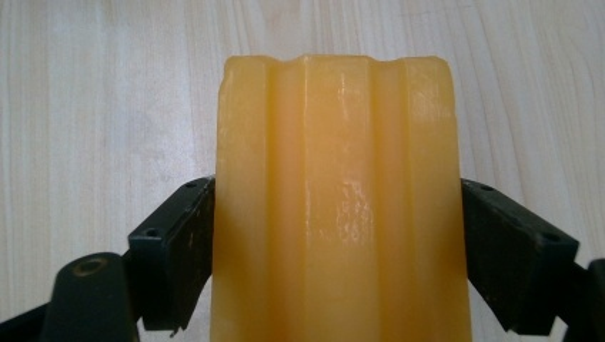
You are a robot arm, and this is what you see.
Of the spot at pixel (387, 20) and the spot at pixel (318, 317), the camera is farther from the spot at pixel (387, 20).
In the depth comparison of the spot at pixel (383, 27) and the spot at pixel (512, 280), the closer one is the spot at pixel (512, 280).
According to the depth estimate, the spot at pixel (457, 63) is 7.3 inches from the camera.
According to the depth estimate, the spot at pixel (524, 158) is 7.0 inches from the camera.
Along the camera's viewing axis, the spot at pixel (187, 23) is 7.5 inches out.
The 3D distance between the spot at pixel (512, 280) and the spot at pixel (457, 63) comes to 6.1 inches.
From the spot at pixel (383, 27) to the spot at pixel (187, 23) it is 4.7 inches.
